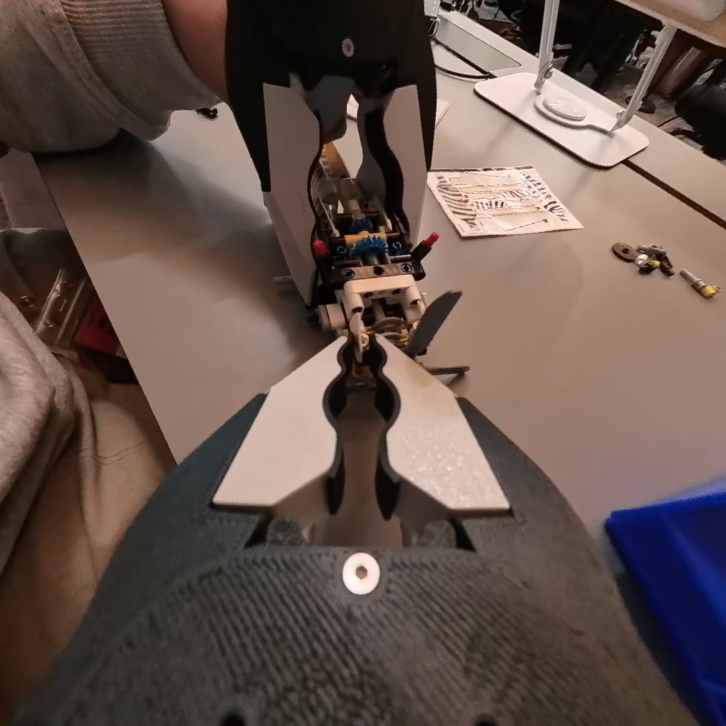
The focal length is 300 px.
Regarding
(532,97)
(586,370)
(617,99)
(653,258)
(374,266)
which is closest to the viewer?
(374,266)

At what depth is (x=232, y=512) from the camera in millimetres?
63

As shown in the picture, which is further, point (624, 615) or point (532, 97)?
point (532, 97)

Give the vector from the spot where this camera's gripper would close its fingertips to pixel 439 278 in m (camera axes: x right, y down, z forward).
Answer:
(0.062, -0.054, 0.094)

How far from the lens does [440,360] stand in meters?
0.209

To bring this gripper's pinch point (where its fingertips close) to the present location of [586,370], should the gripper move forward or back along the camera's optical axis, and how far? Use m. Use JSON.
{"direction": "forward", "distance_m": 0.070}

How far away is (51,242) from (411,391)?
1.324ft

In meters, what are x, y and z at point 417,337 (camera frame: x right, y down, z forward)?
(0.022, -0.011, 0.124)

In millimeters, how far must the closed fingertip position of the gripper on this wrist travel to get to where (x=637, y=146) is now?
537

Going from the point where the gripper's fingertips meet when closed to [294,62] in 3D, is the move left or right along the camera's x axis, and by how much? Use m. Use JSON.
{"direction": "left", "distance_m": 0.031}

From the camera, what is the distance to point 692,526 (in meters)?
0.119

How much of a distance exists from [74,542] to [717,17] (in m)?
0.638

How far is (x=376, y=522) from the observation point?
15.5cm

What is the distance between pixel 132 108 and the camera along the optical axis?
209 mm

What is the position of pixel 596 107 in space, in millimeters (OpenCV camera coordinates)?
(363, -397, 472)

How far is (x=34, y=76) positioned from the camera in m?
0.192

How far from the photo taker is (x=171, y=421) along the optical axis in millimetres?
165

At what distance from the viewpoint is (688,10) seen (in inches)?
10.37

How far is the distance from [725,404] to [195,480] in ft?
1.129

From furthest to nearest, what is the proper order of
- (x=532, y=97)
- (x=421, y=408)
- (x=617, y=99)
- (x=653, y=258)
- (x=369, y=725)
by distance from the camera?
(x=617, y=99)
(x=532, y=97)
(x=653, y=258)
(x=421, y=408)
(x=369, y=725)

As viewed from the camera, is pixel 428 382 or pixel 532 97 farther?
pixel 532 97

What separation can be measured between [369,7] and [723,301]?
1.247ft

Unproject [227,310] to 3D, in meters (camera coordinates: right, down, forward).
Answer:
(-0.090, -0.035, 0.203)

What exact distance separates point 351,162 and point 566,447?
12.38 inches

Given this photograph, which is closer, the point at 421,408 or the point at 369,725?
the point at 369,725

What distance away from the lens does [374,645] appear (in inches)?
1.67
